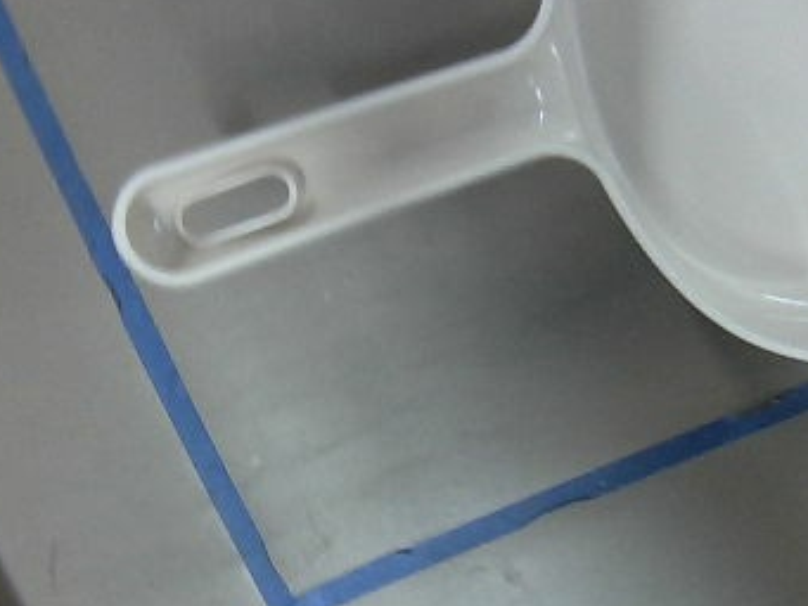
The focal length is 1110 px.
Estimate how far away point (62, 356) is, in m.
0.383
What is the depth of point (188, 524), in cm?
39.5
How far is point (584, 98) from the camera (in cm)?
35.1
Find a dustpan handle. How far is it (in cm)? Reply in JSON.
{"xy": [202, 214], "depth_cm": 30.4}
